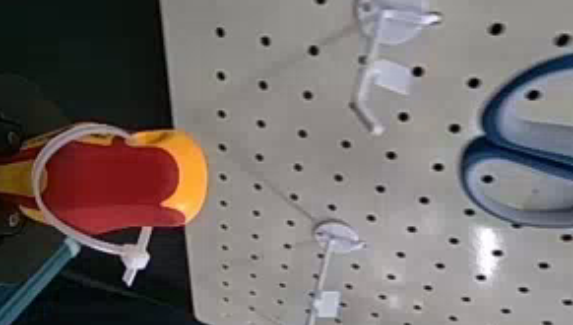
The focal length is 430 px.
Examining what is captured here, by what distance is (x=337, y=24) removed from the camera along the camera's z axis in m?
0.234

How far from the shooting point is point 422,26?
0.222m

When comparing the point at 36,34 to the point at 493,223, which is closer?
the point at 493,223

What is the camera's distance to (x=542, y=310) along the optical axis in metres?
0.314

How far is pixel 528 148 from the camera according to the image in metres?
0.147

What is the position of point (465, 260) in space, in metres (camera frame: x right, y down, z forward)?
(0.127, 0.070, 0.308)

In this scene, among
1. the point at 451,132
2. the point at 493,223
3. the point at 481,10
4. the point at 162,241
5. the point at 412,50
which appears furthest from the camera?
the point at 162,241

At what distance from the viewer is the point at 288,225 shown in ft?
1.119

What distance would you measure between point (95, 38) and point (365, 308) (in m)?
0.311

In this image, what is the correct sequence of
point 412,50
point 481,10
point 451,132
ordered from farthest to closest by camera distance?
1. point 451,132
2. point 412,50
3. point 481,10

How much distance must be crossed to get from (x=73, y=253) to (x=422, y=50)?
21.4 cm

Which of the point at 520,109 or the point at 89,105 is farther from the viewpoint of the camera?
the point at 89,105

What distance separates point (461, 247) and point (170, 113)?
0.234m

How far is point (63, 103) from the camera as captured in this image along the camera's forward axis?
1.180 ft

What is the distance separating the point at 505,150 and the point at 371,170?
0.134 meters

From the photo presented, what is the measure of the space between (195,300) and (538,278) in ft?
1.065

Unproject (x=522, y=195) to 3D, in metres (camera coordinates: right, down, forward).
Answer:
(0.141, 0.020, 0.263)

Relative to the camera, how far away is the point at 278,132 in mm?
288

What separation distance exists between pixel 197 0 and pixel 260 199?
0.498 feet

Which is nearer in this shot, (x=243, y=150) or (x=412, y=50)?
(x=412, y=50)

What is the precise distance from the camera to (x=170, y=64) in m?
0.280

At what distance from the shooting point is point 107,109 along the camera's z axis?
1.143 ft

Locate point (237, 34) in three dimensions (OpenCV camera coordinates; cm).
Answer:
(-2.9, -7.5, 25.5)
